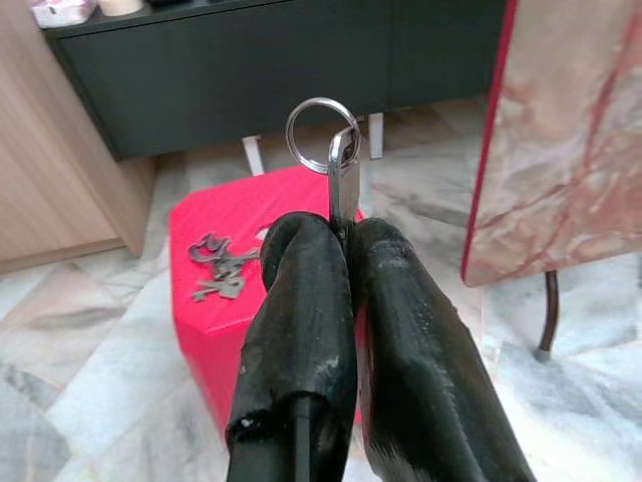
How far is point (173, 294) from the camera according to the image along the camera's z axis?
19.24 inches

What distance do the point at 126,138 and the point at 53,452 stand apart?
73.6 cm

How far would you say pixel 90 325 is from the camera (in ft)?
3.301

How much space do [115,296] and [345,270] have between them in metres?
1.133

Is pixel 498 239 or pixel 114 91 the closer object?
pixel 498 239

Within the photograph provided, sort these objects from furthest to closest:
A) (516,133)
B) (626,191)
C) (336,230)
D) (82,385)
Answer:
(82,385) → (626,191) → (516,133) → (336,230)

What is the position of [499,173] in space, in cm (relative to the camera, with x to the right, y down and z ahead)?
(24.3, -7.8, 53.8)

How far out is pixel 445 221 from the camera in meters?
1.119

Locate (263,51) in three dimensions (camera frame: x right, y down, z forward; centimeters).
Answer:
(-12.7, -43.0, 97.0)

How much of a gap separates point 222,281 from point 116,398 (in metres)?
0.581

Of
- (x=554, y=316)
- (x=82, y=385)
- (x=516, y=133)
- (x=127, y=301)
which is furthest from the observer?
(x=127, y=301)

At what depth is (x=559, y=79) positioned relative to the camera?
462 millimetres

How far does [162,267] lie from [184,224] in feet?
1.988

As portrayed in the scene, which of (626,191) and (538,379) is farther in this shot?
(538,379)

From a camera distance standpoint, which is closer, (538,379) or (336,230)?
(336,230)

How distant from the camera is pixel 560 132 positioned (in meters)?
0.511

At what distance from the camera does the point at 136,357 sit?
0.932 meters

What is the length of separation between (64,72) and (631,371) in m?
1.372

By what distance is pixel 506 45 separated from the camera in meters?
0.431

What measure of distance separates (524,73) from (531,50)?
24mm

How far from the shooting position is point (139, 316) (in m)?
1.010

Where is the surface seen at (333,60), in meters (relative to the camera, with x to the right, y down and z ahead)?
(0.042, -0.427, 1.013)

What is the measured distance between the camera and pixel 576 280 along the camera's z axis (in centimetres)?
94.7
